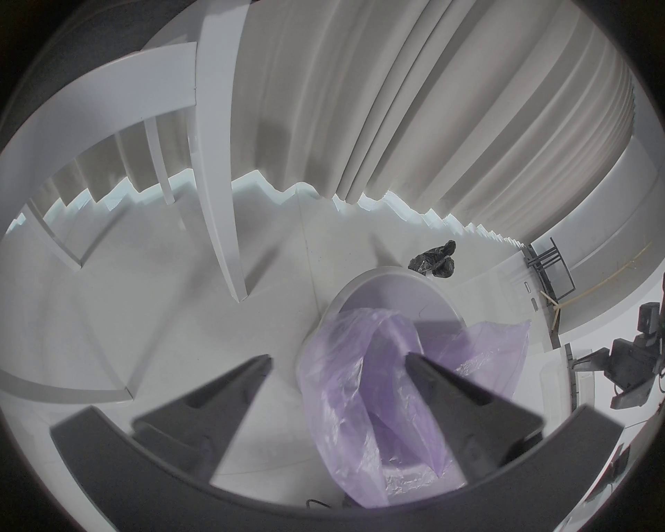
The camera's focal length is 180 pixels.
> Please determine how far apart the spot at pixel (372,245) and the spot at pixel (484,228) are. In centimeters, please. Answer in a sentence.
As the crow flies, the spot at pixel (372,245) to the spot at pixel (484,228) is 120.2 cm.
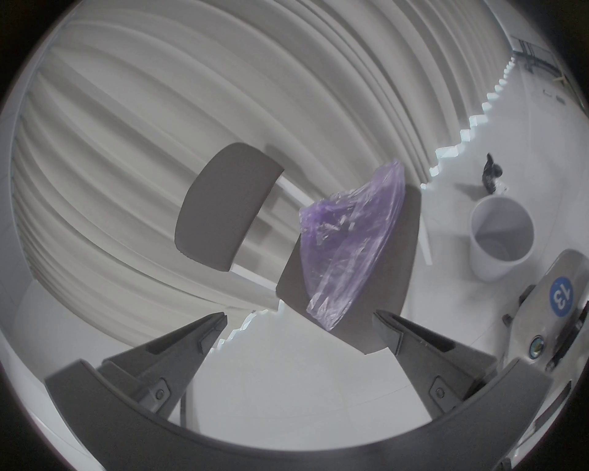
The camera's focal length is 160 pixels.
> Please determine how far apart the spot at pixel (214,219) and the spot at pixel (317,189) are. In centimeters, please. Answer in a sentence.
As the crow flies, the spot at pixel (214,219) to the spot at pixel (317,189) is 46.0 cm.
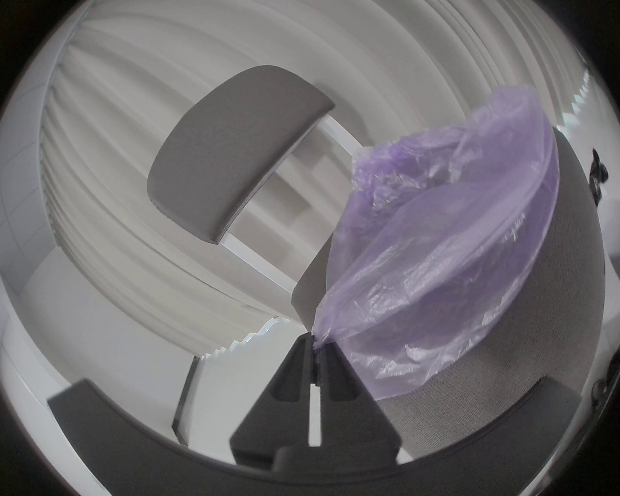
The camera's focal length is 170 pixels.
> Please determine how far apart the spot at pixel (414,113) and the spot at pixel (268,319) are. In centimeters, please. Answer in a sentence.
As the crow flies, the spot at pixel (414,113) to the spot at pixel (268,319) is 133.1 cm.
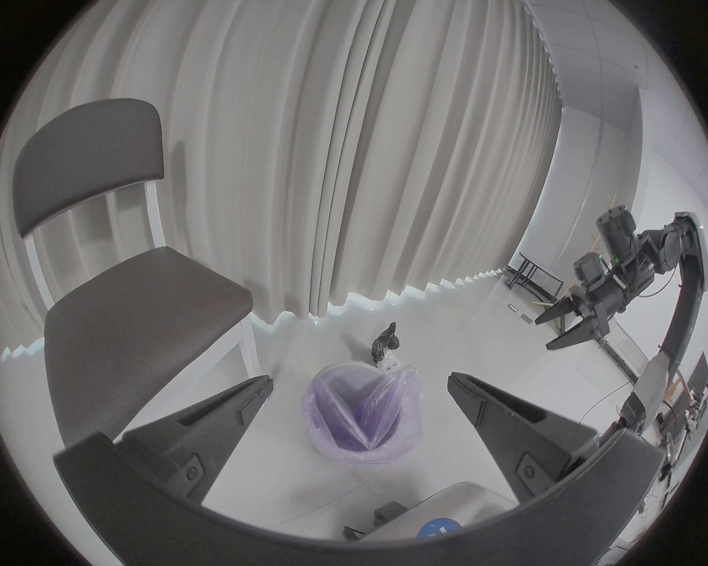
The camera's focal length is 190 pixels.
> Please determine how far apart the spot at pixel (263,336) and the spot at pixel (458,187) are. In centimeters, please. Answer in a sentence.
As the crow flies, the spot at pixel (263,336) to the spot at pixel (458,187) is 125.1 cm.
